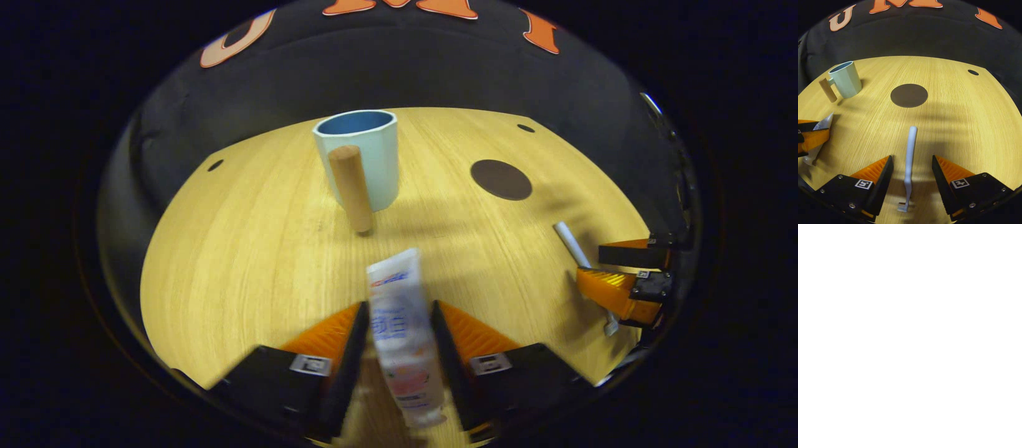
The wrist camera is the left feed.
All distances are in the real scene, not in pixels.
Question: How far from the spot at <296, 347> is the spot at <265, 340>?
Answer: approx. 12.7 cm

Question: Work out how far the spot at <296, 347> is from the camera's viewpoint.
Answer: approx. 7.4 cm

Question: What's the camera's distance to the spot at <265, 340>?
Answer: approx. 14.0 cm

